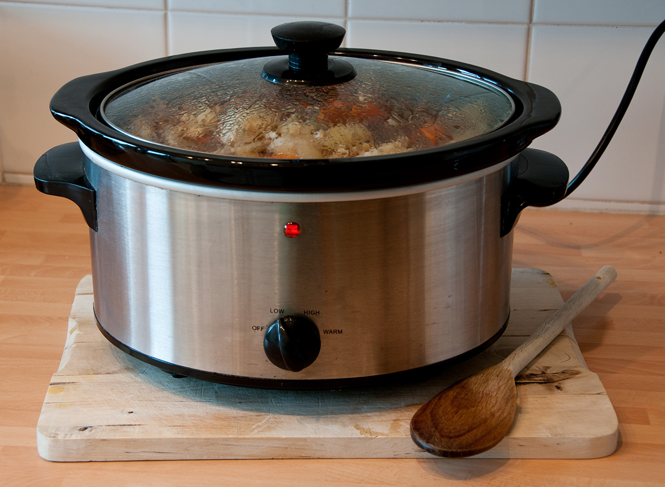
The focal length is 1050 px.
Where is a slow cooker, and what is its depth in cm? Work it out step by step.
Location: (302, 205)
Opposite edges: (42, 189), (561, 198)
Span in pixels = √((561 - 42)² + (198 - 189)²) = 519 px
Actual span ≈ 36.3 cm
Distance = focal length × actual span / span in pixels = 1050 × 36.3 / 519 = 73.4 cm
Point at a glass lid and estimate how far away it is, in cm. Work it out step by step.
Location: (308, 106)
Opposite edges: (102, 109), (511, 106)
Span in pixels = √((511 - 102)² + (109 - 106)²) = 409 px
Actual span ≈ 29.8 cm
Distance = focal length × actual span / span in pixels = 1050 × 29.8 / 409 = 76.5 cm
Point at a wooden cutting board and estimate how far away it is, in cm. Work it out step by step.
Location: (308, 420)
Opposite edges: (41, 413), (604, 393)
Span in pixels = √((604 - 41)² + (413 - 393)²) = 563 px
Actual span ≈ 41.2 cm
Distance = focal length × actual span / span in pixels = 1050 × 41.2 / 563 = 76.8 cm
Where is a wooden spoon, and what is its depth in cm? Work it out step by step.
Location: (492, 389)
Opposite edges: (426, 451), (614, 269)
Span in pixels = √((614 - 426)² + (451 - 269)²) = 262 px
Actual span ≈ 18.8 cm
Distance = focal length × actual span / span in pixels = 1050 × 18.8 / 262 = 75.3 cm
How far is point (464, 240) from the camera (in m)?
0.736
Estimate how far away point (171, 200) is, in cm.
70.6
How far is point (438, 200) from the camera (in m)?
0.711
